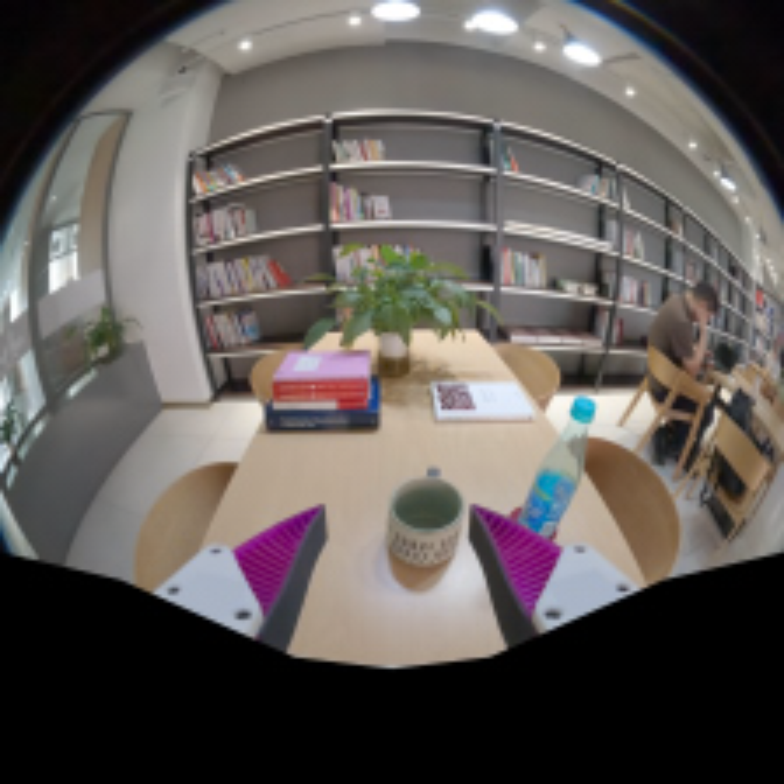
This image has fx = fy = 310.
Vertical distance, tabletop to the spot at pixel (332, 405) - 5.4 cm
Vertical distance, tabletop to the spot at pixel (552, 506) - 8.6 cm
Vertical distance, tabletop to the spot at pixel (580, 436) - 18.8 cm
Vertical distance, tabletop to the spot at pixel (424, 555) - 4.0 cm
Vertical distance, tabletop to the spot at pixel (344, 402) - 6.1 cm
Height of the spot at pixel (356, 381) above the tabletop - 10.7 cm
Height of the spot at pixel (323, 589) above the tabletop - 0.0 cm
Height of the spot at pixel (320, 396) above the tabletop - 7.6 cm
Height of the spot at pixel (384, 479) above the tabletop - 0.0 cm
